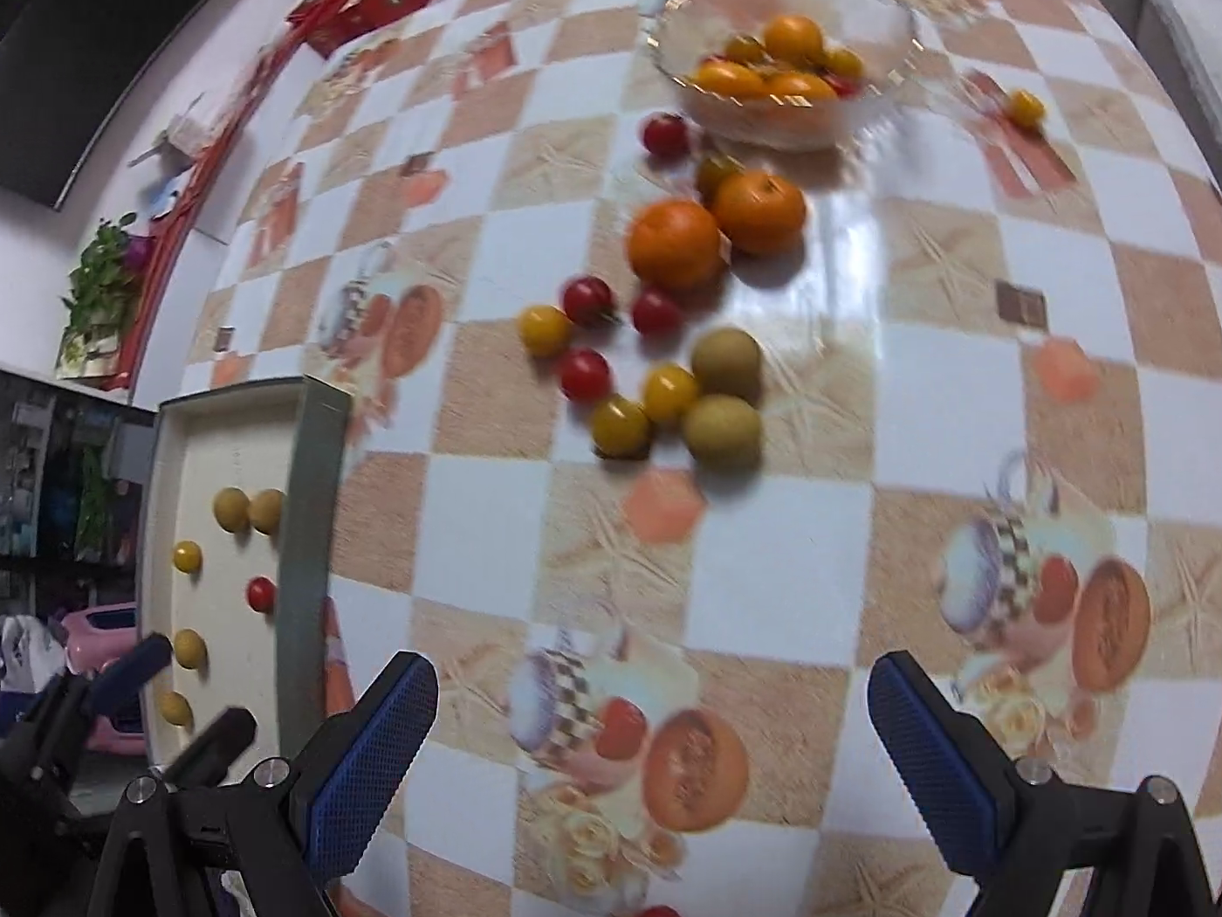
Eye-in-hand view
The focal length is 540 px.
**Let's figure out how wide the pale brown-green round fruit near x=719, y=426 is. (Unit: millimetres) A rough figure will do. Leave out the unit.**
27

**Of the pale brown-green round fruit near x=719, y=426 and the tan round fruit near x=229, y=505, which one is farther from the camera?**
tan round fruit

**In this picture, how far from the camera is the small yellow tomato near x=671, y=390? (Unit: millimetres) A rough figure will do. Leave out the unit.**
190

